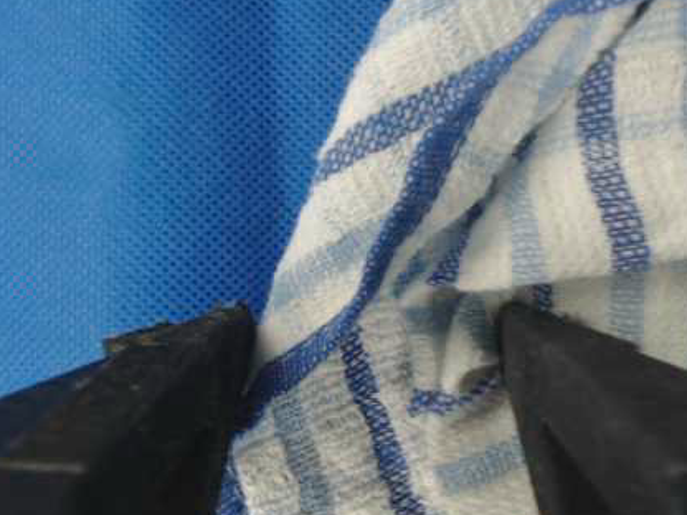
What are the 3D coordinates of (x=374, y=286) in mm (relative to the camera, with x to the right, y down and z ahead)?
(4, 4, 132)

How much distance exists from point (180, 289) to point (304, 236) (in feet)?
0.175

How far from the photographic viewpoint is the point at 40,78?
18.7 cm

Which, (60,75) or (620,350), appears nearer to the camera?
(620,350)

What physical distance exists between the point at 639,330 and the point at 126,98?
9.4cm

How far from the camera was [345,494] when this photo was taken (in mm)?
148

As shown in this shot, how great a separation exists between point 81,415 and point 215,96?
0.307 feet

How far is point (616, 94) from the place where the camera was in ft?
0.464

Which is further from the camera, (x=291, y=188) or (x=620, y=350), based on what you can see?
(x=291, y=188)

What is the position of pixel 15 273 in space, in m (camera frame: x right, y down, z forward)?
(-0.056, 0.003, 0.186)

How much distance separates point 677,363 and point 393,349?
1.65 inches

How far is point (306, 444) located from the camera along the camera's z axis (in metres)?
0.146

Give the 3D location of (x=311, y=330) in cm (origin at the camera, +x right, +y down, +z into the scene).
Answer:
(-0.4, 0.9, 13.6)

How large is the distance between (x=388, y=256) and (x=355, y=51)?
6.0cm

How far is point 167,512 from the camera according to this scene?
0.401 feet

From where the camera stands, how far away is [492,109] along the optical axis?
12.7 centimetres

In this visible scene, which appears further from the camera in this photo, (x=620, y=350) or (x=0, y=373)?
(x=0, y=373)

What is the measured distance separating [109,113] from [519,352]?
85mm

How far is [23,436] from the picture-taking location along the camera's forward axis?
0.093 metres

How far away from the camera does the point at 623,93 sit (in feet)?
0.464

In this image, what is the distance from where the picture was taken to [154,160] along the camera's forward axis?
18.4cm
